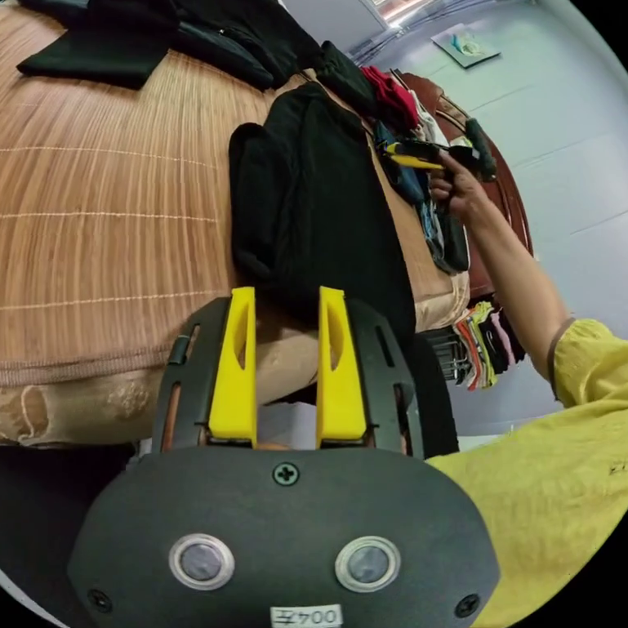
Prompt: Guess how far the surface at (189, 178) is from the lens.
Response: 216 mm.

Prompt: Which is further off, the surface at (154, 207) or the surface at (369, 168)?
Response: The surface at (369, 168).

Prompt: Looking at this photo, what's the depth of the surface at (168, 198)?
Response: 195 mm.

